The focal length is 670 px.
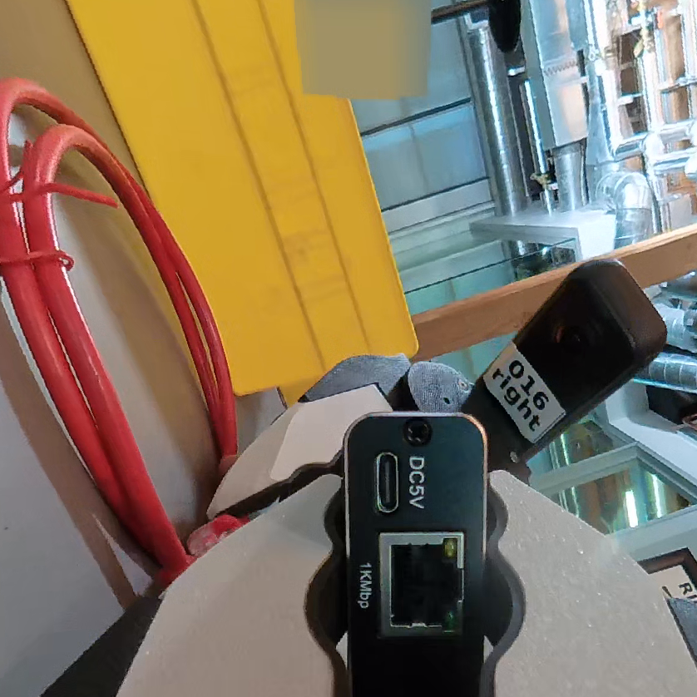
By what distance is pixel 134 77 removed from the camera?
0.351m

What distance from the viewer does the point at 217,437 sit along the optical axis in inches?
11.58

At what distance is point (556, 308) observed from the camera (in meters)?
0.267

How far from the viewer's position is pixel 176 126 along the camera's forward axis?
35.3cm

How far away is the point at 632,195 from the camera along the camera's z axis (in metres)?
4.087

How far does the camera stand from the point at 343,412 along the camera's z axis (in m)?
0.249

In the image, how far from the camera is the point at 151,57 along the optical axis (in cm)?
34.8

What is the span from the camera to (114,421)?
156 mm

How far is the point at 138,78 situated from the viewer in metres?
0.350
